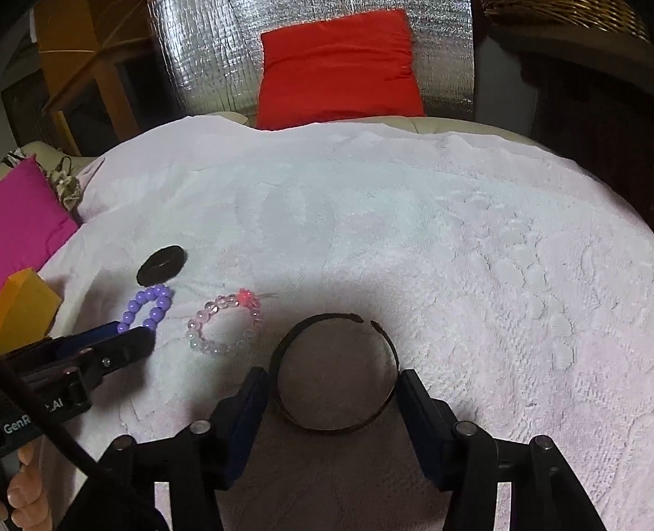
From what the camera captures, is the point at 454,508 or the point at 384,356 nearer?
the point at 454,508

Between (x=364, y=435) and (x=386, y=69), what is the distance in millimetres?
706

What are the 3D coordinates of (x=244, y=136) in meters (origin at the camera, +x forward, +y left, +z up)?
(0.465, 0.151, 0.243)

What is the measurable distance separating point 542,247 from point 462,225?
0.220ft

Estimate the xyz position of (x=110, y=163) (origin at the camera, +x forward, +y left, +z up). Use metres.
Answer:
(0.489, 0.512, 0.265)

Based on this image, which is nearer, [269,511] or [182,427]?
[269,511]

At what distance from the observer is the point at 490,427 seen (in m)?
0.095

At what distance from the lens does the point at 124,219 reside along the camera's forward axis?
346mm

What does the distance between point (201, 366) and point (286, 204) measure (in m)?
0.153

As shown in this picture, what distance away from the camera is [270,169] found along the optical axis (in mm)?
313

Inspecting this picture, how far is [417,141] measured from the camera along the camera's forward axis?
0.316m

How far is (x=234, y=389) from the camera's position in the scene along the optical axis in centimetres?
12.5

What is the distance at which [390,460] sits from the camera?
9.3cm

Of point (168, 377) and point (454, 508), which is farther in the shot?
point (168, 377)

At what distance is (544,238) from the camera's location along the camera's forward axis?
6.67 inches

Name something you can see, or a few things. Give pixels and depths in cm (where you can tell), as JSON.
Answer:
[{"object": "magenta cushion", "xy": [16, 225]}, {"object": "towel", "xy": [462, 253], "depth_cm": 17.0}, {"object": "purple bracelet", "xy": [145, 312]}, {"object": "dark open bangle", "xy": [332, 376]}]

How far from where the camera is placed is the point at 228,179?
1.058 feet

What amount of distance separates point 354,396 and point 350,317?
43 mm
